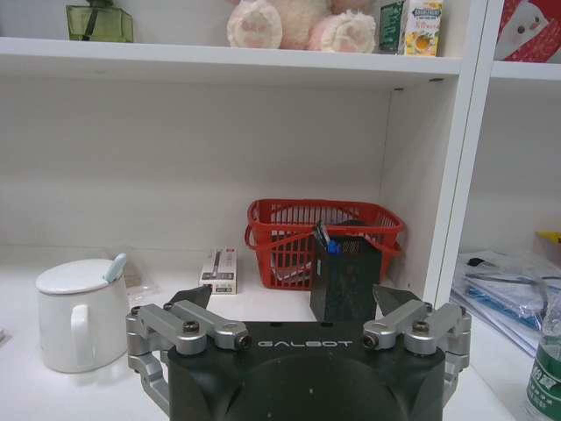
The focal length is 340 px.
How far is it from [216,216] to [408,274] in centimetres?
37.3

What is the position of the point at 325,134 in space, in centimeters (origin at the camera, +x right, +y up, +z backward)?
(9.4, 15.0, -65.5)

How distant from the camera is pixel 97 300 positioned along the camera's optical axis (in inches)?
13.88

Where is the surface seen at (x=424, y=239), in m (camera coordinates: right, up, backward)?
(0.211, -0.038, -0.485)

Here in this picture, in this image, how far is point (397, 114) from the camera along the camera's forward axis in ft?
1.993

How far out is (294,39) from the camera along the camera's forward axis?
48.8 centimetres

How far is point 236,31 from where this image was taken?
1.383ft

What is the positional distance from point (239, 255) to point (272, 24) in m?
0.423

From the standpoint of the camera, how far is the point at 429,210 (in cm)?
47.4

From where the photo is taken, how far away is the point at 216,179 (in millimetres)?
672

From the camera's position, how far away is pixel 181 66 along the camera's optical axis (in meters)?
0.430

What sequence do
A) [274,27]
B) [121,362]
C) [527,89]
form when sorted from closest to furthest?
[121,362]
[274,27]
[527,89]

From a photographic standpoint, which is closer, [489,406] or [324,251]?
[489,406]

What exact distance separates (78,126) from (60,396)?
48.8 centimetres

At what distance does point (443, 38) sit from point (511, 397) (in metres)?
0.428

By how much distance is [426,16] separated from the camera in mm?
426

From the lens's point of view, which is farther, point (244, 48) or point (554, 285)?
point (554, 285)

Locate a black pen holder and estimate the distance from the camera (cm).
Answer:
[344,284], 43.3 cm
